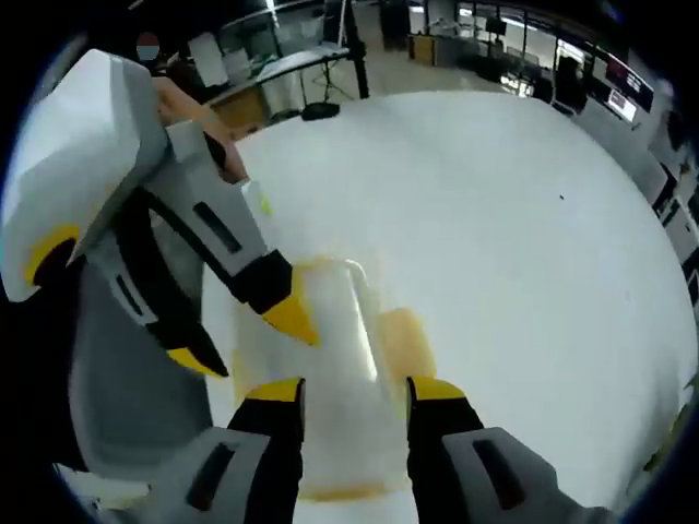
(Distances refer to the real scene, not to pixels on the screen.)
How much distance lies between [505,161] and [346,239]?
0.33m

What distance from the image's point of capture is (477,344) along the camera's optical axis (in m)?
0.20

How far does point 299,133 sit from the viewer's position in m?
0.45

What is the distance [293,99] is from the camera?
5.355 feet

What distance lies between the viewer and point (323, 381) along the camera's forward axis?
7.97 inches

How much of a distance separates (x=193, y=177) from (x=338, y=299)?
0.625 feet

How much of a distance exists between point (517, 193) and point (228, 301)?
0.44 metres

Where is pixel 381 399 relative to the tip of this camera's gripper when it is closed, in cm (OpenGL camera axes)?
(1.5, -6.3, -6.0)

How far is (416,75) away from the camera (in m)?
2.47

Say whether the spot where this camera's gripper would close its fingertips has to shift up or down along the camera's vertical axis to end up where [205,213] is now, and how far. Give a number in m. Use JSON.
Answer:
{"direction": "up", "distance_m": 0.079}

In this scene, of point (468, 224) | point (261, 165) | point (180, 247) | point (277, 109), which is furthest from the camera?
point (277, 109)

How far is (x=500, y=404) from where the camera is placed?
0.16 metres

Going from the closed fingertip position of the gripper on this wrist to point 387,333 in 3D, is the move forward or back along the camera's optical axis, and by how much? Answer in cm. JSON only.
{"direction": "forward", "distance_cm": 9.0}

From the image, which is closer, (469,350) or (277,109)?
(469,350)

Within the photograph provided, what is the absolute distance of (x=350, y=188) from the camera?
32.4cm

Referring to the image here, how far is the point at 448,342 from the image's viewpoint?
0.20 meters

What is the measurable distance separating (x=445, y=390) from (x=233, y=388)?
0.22 m

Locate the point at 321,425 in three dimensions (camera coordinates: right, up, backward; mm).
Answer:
(-30, -146, -181)

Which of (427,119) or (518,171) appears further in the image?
(427,119)

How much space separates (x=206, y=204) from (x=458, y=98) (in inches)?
28.08

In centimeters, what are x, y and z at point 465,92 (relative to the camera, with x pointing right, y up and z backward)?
(36.0, 57.1, -51.4)

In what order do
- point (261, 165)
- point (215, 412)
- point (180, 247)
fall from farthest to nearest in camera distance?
point (261, 165)
point (180, 247)
point (215, 412)

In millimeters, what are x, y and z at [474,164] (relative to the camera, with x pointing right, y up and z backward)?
(203, 178, -322)

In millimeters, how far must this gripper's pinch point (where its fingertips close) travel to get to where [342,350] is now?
93

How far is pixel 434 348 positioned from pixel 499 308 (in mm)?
86

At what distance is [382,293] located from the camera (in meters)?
0.24

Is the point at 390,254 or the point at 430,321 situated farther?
the point at 390,254
